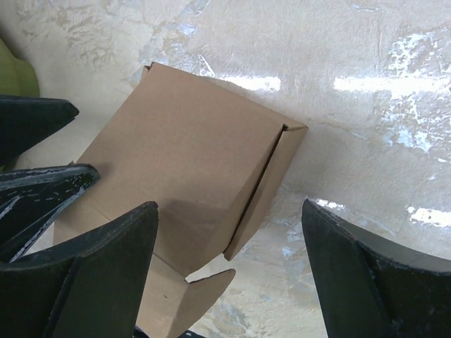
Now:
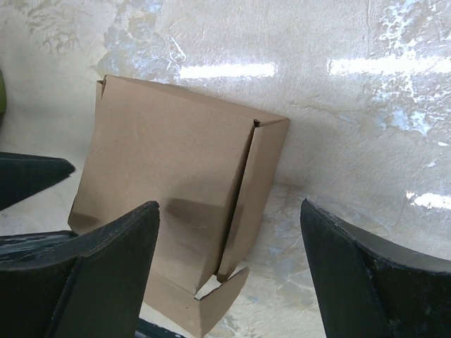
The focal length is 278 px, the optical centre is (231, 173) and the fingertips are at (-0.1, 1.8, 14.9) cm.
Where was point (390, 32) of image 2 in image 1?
[398, 63]
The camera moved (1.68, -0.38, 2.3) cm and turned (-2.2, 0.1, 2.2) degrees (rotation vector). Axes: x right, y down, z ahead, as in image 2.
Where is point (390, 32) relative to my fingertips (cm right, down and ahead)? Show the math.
Same point in image 1: (398, 63)
Lens distortion: small, but there's too little parallax to triangulate reliably
Estimated depth ≈ 15.5 cm
Right of the camera ≈ 9.0 cm
Down from the camera ≈ -8.0 cm
Offset = (right, down, depth) - fingertips = (9.0, -8.0, 15.5) - (-0.1, 1.8, 14.9) = (9.1, -9.8, 0.6) cm
Would the fingertips close on that exact spot? no
